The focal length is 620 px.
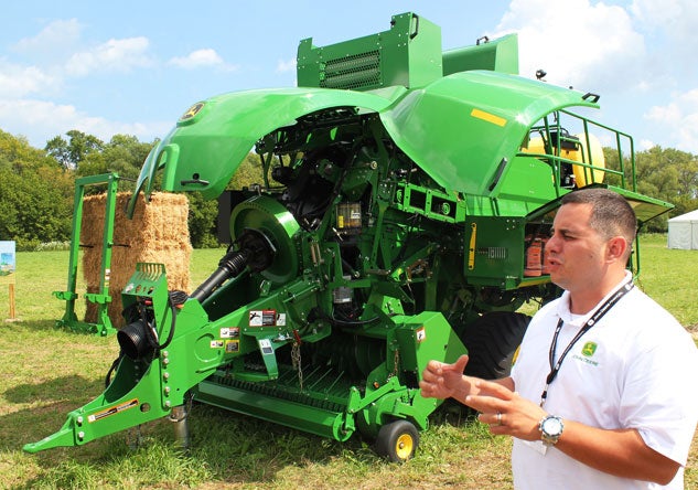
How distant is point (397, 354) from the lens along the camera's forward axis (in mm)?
5156

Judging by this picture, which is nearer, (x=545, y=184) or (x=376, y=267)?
(x=376, y=267)

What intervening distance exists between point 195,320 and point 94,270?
25.1 ft

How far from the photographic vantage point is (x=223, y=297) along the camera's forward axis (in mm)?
6234

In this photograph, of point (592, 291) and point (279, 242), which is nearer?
point (592, 291)

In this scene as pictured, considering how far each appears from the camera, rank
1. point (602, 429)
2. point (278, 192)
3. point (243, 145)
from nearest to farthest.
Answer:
1. point (602, 429)
2. point (243, 145)
3. point (278, 192)

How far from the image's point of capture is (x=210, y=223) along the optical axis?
37562 mm

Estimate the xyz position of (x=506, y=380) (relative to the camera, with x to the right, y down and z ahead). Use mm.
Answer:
(621, 532, 2455)

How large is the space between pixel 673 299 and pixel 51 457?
1242cm

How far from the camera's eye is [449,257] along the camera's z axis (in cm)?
628

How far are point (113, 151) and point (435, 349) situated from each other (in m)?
64.9

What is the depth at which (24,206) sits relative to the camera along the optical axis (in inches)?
1645

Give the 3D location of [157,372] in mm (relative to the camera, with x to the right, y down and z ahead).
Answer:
(-1394, 925, 4531)

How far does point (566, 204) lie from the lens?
2.15m

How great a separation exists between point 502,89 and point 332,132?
1794mm

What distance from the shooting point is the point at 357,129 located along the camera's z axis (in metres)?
5.77

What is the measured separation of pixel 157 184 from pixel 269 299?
1571mm

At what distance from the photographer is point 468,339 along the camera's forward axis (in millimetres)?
5996

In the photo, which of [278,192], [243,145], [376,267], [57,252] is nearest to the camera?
[243,145]

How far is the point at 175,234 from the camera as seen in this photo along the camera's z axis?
11906 mm

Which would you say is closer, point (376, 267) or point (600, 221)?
point (600, 221)

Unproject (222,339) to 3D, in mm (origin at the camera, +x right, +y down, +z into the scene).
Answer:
(-998, 742, 4906)

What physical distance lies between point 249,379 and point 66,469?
58.2 inches
